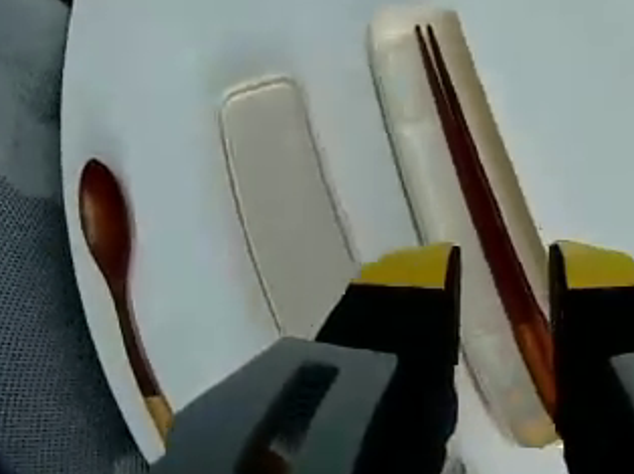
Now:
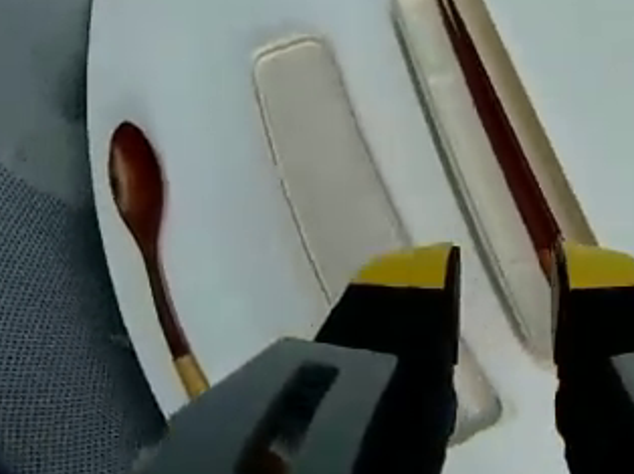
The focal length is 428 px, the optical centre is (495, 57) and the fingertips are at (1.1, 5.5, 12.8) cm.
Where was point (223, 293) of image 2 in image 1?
[190, 331]
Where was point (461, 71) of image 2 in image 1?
[439, 120]
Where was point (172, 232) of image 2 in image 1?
[140, 271]
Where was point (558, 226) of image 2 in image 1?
[531, 288]
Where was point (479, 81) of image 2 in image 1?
[457, 132]
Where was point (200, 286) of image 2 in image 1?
[169, 322]
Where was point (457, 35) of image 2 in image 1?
[437, 80]
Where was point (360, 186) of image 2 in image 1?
[324, 240]
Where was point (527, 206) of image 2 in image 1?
[500, 270]
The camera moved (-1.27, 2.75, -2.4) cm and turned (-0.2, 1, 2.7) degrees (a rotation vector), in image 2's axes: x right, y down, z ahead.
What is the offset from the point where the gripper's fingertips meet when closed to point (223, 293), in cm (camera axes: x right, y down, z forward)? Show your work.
Same point in image 1: (190, 331)
Lens distortion: too large to triangulate
Depth by eye: about 16.2 cm
Right of the camera: about -14.1 cm
Down from the camera: about 12.2 cm
Offset = (right, down, depth) - fingertips = (-14.1, 12.2, 16.2) - (1.1, 5.5, 12.8) = (-15.2, 6.7, 3.4) cm
Is that point where the fingertips would close? no
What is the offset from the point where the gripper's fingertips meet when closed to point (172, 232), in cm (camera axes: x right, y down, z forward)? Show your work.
Same point in image 1: (140, 271)
Lens distortion: too large to triangulate
Depth by eye: about 16.9 cm
Right of the camera: about -17.7 cm
Down from the camera: about 9.6 cm
Offset = (right, down, depth) - fingertips = (-17.7, 9.6, 16.9) - (1.1, 5.5, 12.8) = (-18.8, 4.1, 4.1) cm
Is that point where the fingertips would close? no
